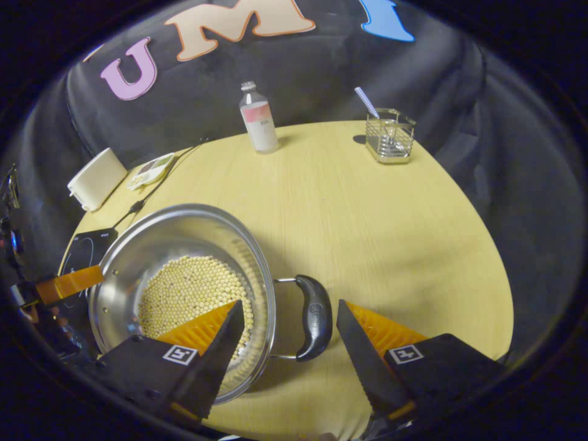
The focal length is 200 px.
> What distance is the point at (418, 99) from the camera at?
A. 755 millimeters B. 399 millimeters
B
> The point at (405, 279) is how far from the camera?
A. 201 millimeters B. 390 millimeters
A
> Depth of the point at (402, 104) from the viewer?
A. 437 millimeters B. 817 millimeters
A
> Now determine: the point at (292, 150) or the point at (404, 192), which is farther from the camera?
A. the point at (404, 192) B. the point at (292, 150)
B
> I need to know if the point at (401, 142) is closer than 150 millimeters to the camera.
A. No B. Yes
A
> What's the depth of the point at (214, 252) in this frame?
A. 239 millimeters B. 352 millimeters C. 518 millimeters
A
